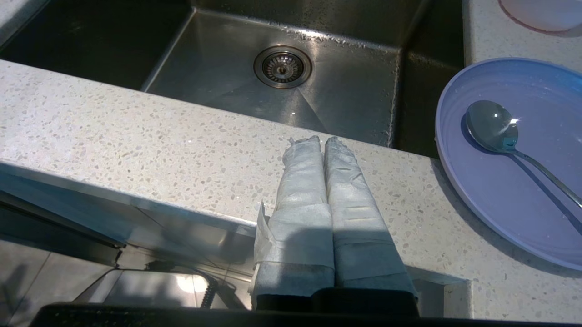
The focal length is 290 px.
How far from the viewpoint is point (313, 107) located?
497 millimetres

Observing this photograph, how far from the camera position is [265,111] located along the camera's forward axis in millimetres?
494

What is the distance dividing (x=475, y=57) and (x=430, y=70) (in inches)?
3.59

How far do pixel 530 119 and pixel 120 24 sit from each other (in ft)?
1.804

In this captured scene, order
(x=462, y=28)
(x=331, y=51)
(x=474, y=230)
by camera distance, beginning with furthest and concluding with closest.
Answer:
1. (x=331, y=51)
2. (x=462, y=28)
3. (x=474, y=230)

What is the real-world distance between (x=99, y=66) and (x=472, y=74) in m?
0.479

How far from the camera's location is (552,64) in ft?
0.892

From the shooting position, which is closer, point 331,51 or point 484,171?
point 484,171

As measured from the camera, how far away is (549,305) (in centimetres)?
19.5

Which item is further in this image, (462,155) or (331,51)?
(331,51)

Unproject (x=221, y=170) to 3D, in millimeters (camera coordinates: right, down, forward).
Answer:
(-56, 4, 231)

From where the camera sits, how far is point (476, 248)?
0.210 metres

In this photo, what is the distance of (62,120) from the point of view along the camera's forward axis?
24.9cm

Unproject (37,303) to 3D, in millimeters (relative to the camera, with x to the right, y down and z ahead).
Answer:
(-820, 443, 925)

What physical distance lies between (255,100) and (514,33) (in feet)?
1.209

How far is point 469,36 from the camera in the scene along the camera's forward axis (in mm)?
341

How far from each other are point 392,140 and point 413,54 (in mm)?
165

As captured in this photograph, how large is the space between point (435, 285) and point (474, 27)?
303mm

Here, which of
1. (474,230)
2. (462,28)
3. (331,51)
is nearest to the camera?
(474,230)

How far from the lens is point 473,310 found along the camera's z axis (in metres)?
0.192

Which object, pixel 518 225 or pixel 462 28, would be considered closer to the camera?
pixel 518 225

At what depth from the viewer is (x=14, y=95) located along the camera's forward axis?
0.849 ft

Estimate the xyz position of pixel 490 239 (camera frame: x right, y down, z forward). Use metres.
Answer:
(0.145, 0.055, 0.213)
